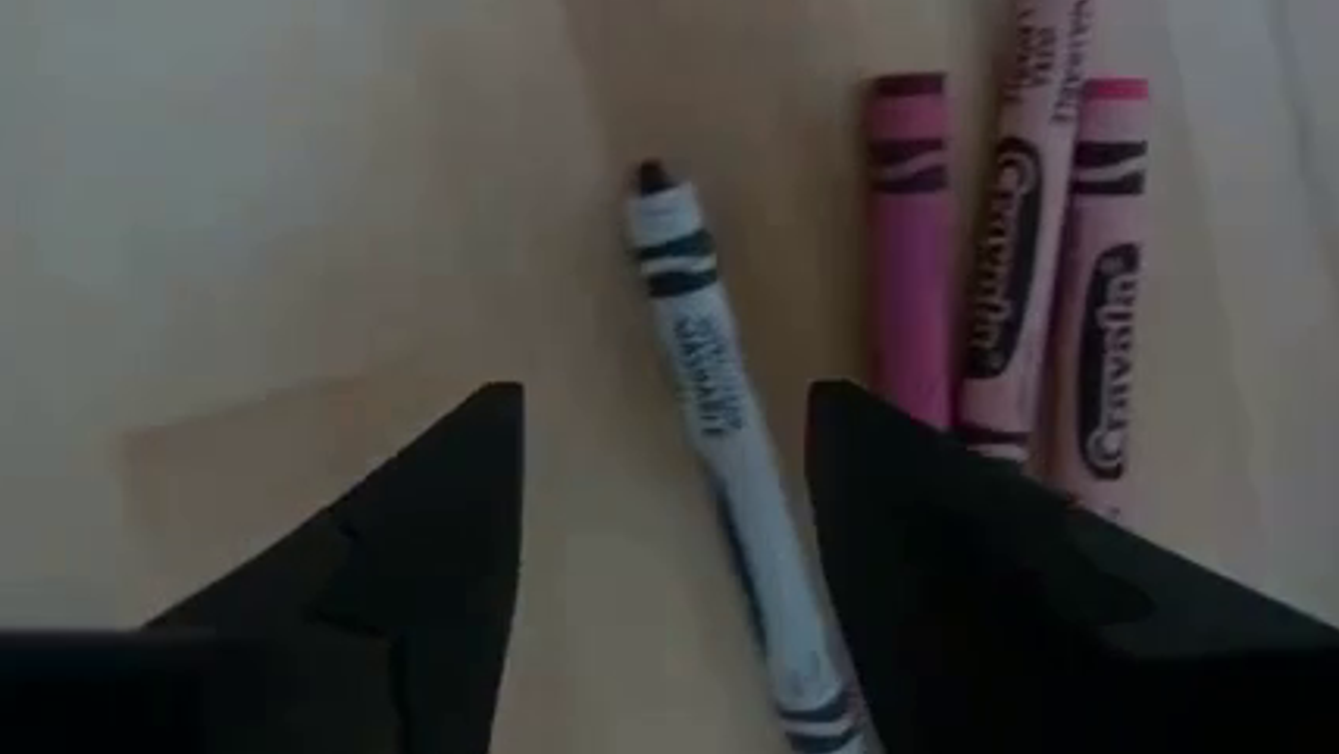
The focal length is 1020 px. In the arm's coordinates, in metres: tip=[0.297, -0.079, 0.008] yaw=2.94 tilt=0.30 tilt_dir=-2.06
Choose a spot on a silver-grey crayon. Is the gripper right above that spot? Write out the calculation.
Silver-grey crayon: pixel (724, 411)
Where the gripper would land: (654, 387)
Gap right in the image: about 0.007 m
Gap up in the image: about -0.002 m
Image right, in the arm's axes = (cos(yaw), sin(yaw)) = (cos(2.94), sin(2.94)) = (-0.980, 0.200)
Image up, in the arm's axes = (-sin(yaw), cos(yaw)) = (-0.200, -0.980)
Move = gap right * image right + gap up * image up = 0.007 * (-0.980, 0.200) + (-0.002) * (-0.200, -0.980) = (-0.006, 0.003) m
Target = tip + move = (0.297, -0.079) + (-0.006, 0.003) = (0.291, -0.076) m
Length of the move = sqrt((-0.006)^2 + 0.003^2) = 0.007 m
Lined up (within 0.02 m)? 0.007 < 0.02, so yes
